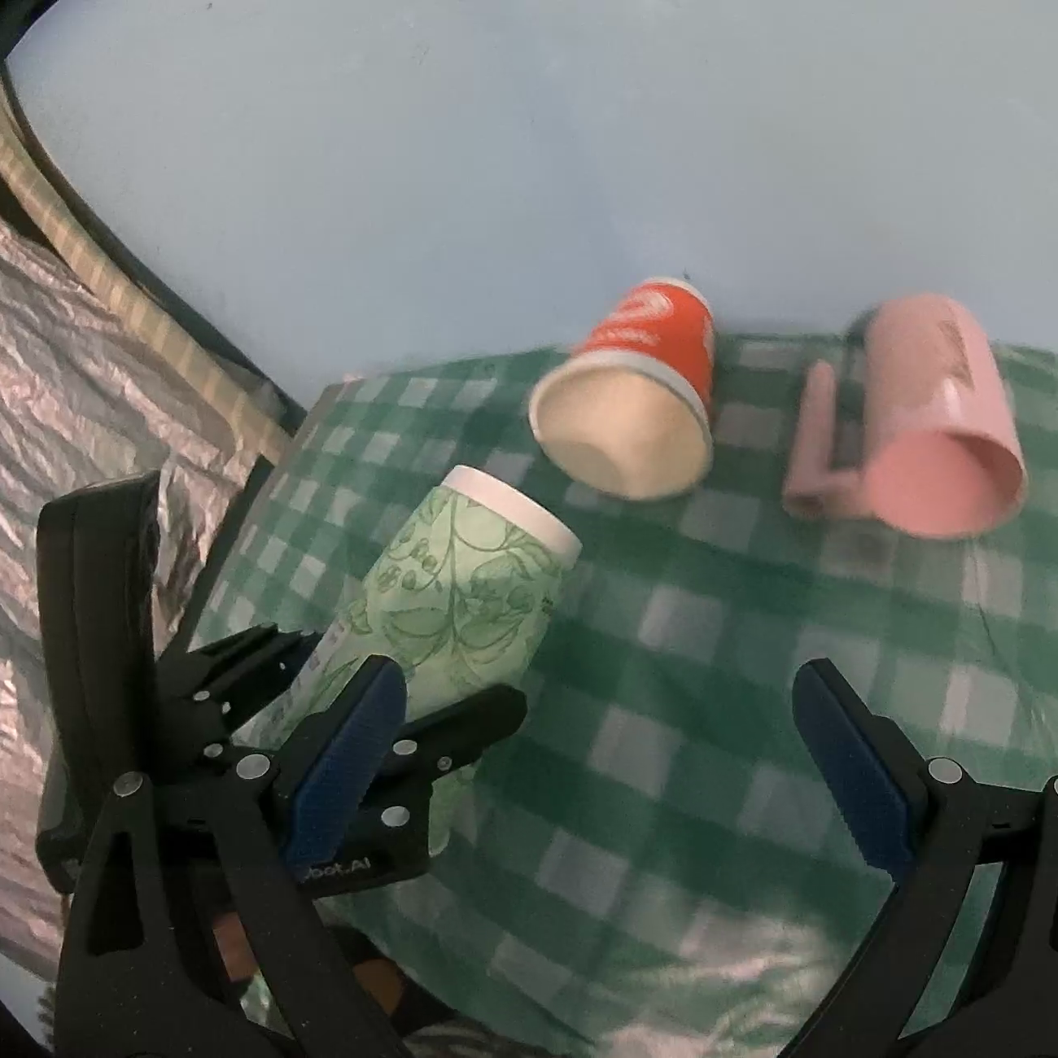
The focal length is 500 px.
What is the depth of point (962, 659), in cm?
16.5
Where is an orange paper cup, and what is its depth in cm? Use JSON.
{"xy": [618, 417], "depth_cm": 28.0}
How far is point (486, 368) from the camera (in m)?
0.38
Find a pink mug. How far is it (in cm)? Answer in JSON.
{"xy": [940, 472], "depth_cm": 20.1}
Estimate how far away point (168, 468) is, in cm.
45.5
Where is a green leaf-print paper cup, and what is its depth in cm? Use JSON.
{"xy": [456, 601], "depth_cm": 14.7}
